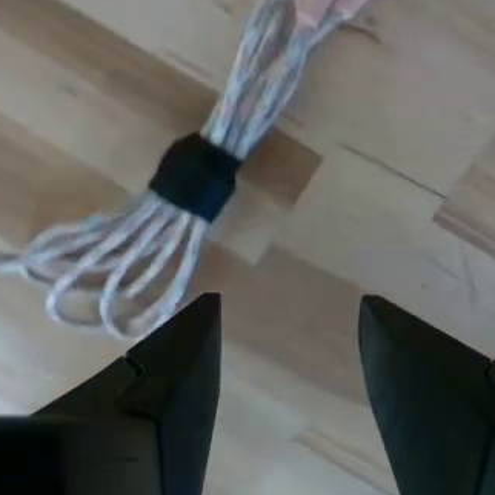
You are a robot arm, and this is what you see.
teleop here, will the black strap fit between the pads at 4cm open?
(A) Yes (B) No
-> A
